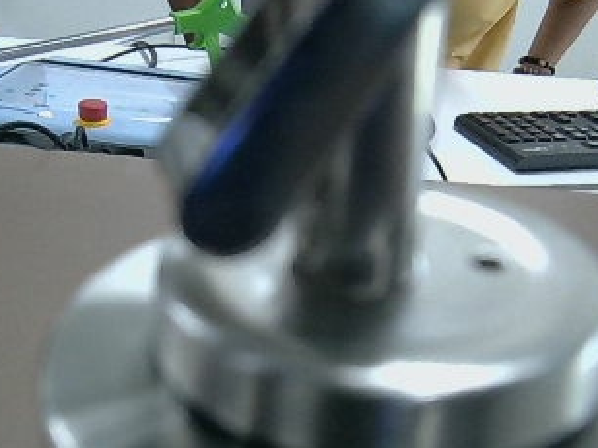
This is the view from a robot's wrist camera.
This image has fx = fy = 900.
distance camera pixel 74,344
15.1 cm
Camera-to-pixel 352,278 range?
13.6 cm
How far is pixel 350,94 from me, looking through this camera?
11.5 cm
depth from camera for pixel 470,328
13.2 cm
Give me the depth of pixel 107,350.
14.9 cm
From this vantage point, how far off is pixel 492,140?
98.3 cm
